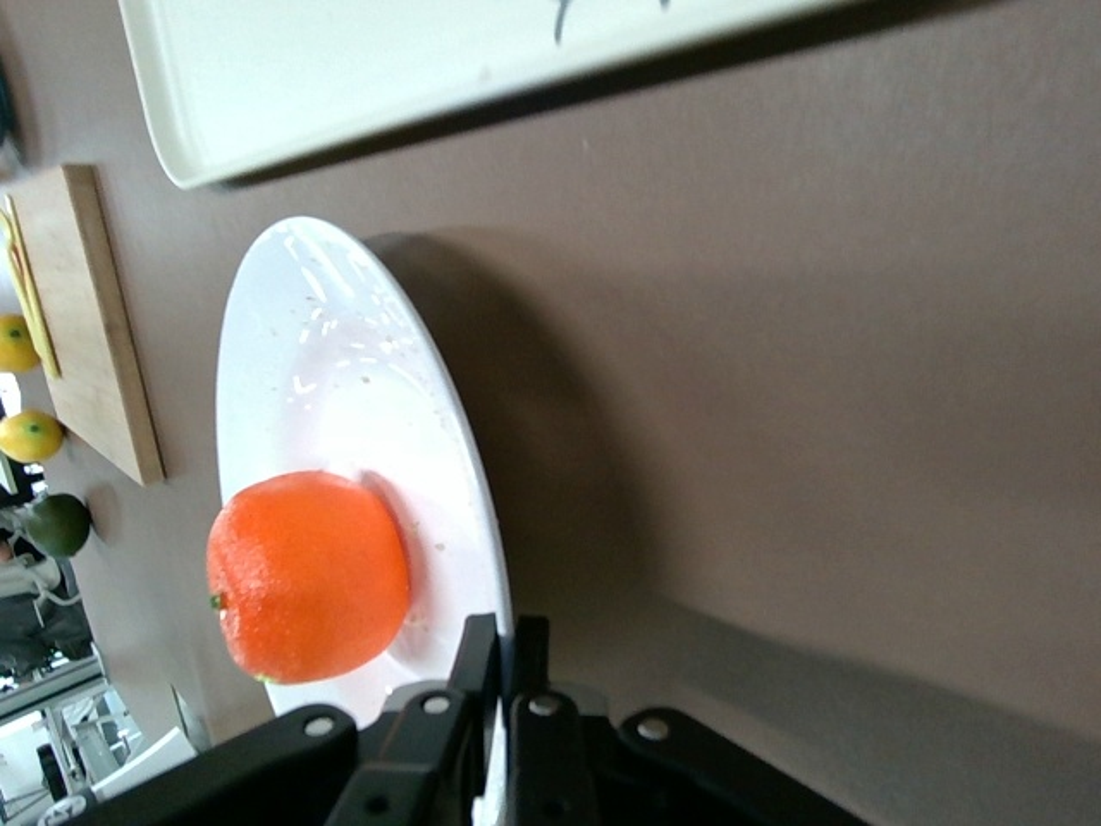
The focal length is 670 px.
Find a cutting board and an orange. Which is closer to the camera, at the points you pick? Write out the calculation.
Cutting board: at (97, 394), depth: about 54.5 cm
Orange: at (307, 572), depth: about 21.0 cm
Compare the depths: 21.0 < 54.5
Answer: orange
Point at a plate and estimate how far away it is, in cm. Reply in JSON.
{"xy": [334, 382], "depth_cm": 23.5}
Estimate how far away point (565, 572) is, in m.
0.202
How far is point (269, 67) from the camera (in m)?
0.247
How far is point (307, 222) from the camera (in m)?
0.186
